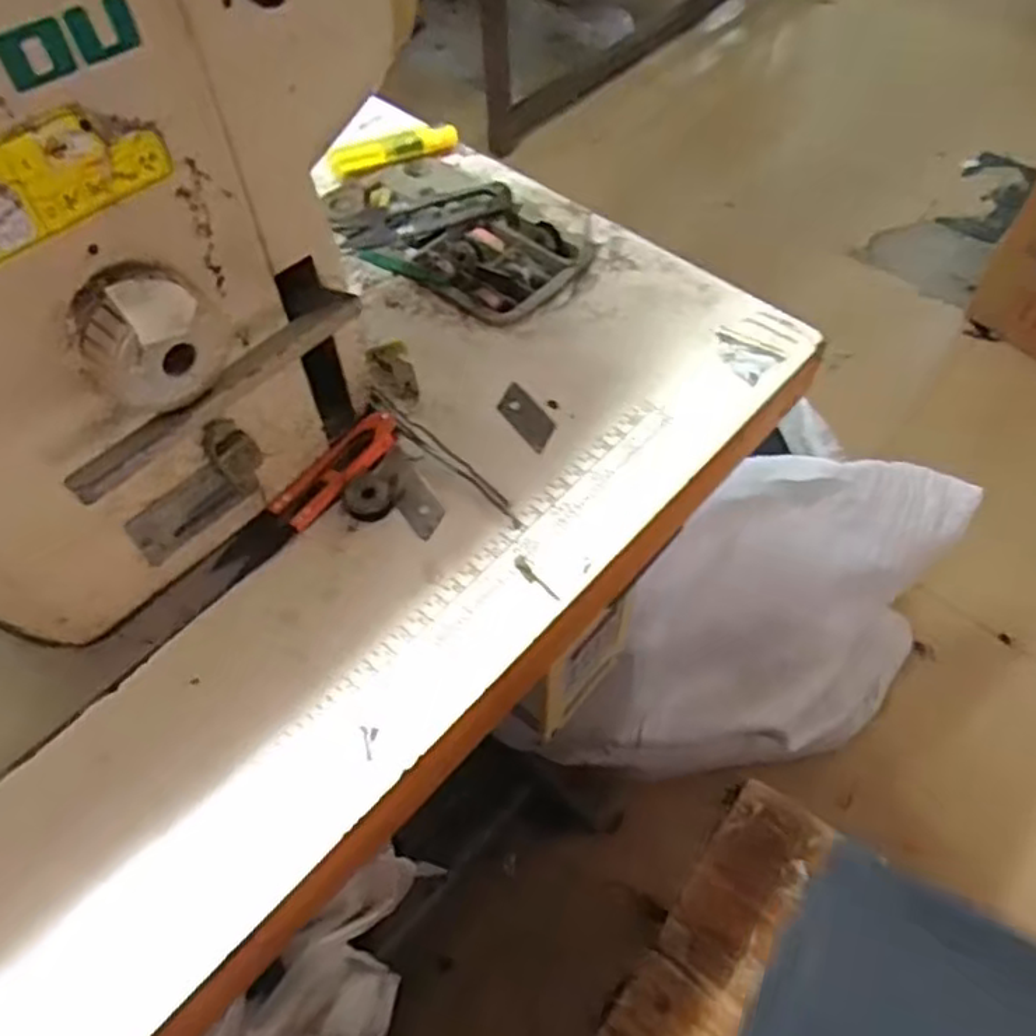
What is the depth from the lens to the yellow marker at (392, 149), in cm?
51.7
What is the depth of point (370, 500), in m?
0.373
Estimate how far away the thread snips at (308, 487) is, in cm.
38.0
